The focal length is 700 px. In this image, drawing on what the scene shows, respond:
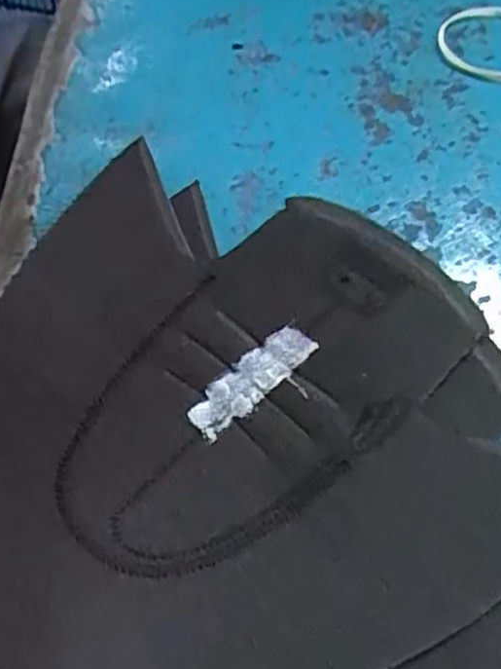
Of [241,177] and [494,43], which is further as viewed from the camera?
[494,43]

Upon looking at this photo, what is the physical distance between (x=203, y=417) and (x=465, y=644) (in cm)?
10.1

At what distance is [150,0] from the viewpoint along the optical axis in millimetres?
373

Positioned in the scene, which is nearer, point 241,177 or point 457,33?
point 241,177

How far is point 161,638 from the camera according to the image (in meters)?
0.190

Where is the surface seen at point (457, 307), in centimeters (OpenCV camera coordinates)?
(7.5, -1.0, 25.0)

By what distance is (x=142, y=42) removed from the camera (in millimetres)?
340

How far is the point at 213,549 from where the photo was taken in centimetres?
20.3

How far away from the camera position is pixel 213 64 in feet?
1.086

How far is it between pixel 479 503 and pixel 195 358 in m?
0.102

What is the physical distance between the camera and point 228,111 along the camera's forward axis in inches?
12.17

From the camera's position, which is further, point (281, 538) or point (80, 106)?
point (80, 106)

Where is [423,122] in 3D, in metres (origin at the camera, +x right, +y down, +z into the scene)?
(0.077, -0.094, 0.310)

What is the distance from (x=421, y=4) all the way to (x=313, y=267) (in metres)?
0.192

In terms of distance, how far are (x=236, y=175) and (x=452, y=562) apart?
0.175m

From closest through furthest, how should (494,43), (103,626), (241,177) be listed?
(103,626) → (241,177) → (494,43)

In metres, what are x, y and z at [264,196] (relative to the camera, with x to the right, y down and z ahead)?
(0.006, -0.056, 0.286)

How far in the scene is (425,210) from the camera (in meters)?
0.281

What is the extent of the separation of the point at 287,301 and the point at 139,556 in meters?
0.099

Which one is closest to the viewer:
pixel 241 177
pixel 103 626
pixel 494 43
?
pixel 103 626

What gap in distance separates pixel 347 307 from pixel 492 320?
0.178 ft

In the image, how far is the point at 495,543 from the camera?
193 millimetres

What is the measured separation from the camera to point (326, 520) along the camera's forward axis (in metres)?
0.202
